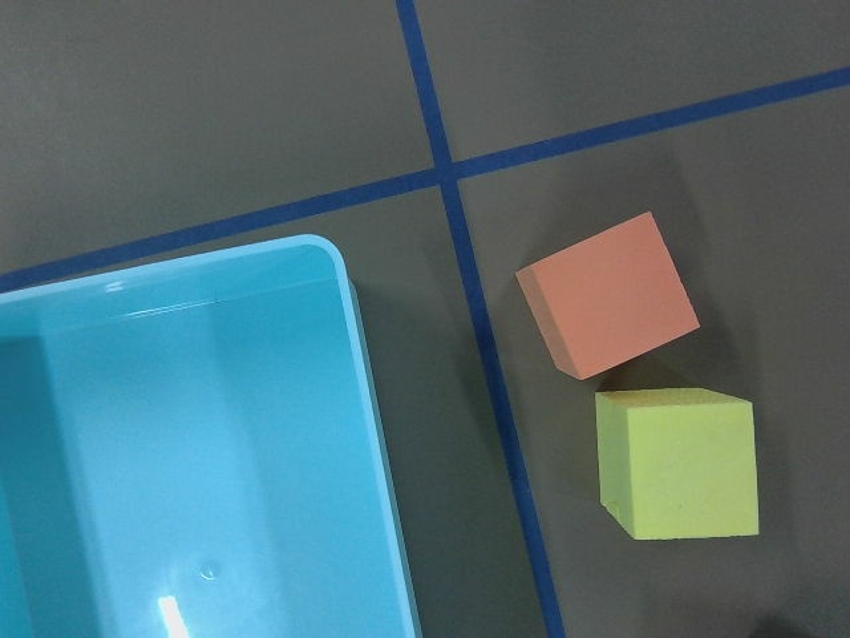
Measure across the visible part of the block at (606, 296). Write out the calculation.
Physical span ≈ 6.1 cm
Endpoints: (582, 241), (633, 356)
Span in pixels = sqrt((633 - 582)^2 + (356 - 241)^2) = 126 px
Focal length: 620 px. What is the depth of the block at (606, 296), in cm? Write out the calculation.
Distance = focal length * physical span / span in pixels = 620 * 6.1 / 126 = 30.0 cm
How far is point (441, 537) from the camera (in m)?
0.36
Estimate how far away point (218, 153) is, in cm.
35.8
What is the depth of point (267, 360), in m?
0.36
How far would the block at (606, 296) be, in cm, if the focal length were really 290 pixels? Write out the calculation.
Distance = focal length * physical span / span in pixels = 290 * 6.1 / 126 = 14.0 cm
